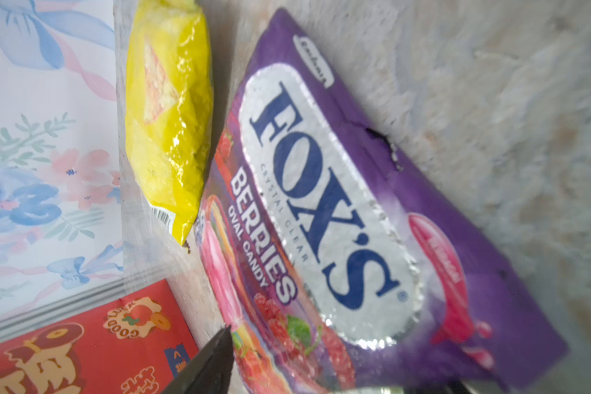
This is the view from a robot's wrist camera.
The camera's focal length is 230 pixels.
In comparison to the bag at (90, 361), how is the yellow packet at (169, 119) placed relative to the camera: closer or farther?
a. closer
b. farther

a. closer

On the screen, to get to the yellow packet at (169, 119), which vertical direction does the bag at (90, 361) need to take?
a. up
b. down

a. up

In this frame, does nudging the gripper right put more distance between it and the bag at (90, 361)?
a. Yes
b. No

a. Yes

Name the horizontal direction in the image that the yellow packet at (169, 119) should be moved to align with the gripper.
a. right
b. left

a. right

